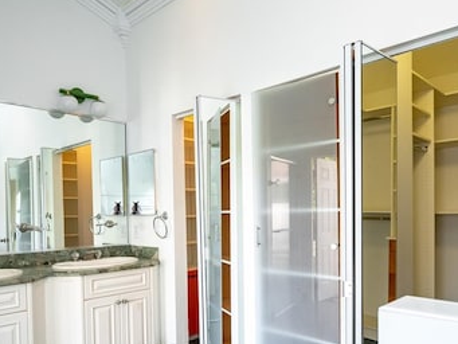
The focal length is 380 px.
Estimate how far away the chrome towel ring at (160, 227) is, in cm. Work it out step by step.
Endpoints: (161, 212), (163, 239)
Real span ~ 23.5 cm
Apparent span = sqrt((163 - 161)**2 + (239 - 212)**2) = 27 px
Depth = focal length * real span / apparent span = 380 * 23.5 / 27 = 330.7 cm
